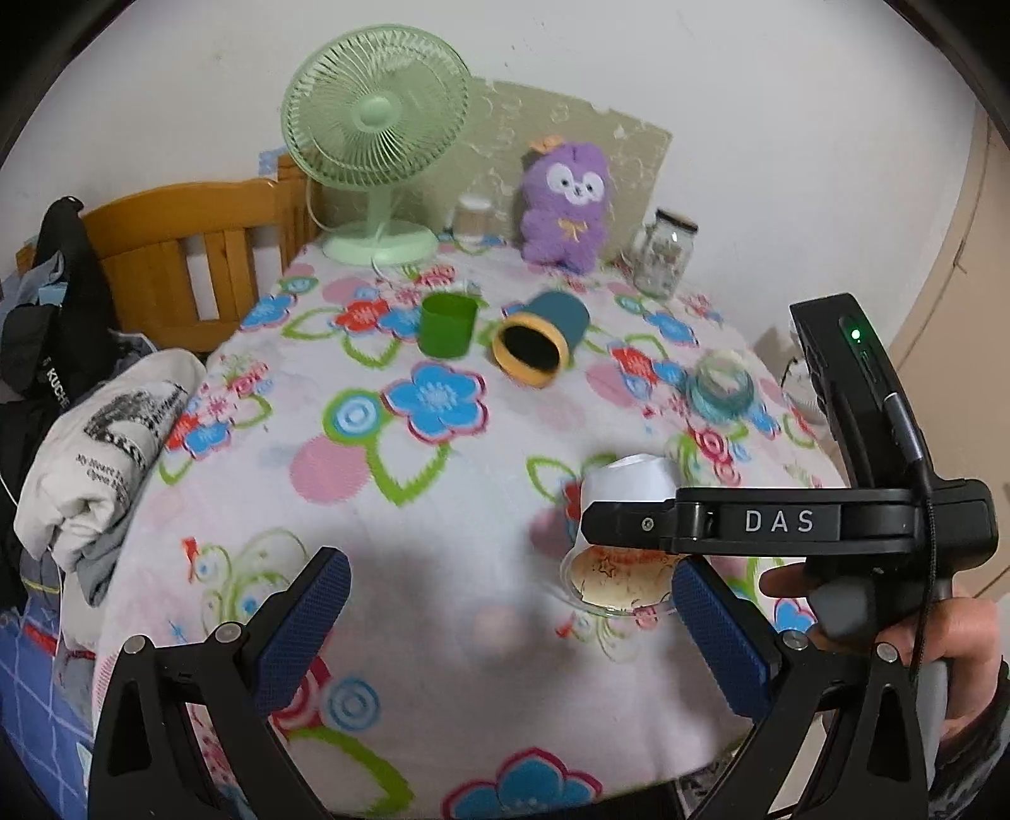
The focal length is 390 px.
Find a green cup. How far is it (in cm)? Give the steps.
Location: (447, 325)
Edges: (420, 321), (473, 330)
Apparent size = √((473 - 420)² + (330 - 321)²) = 54 px
True size ≈ 4.8 cm
Depth = focal length × true size / apparent size = 390 × 4.8 / 54 = 34.7 cm
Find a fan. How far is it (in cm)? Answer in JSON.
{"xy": [376, 152], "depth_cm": 32.3}
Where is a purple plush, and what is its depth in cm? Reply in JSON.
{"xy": [569, 209], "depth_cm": 50.0}
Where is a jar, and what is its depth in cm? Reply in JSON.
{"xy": [663, 259], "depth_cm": 52.8}
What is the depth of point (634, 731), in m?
0.164
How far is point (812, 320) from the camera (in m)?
0.110
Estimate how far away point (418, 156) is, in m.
0.353
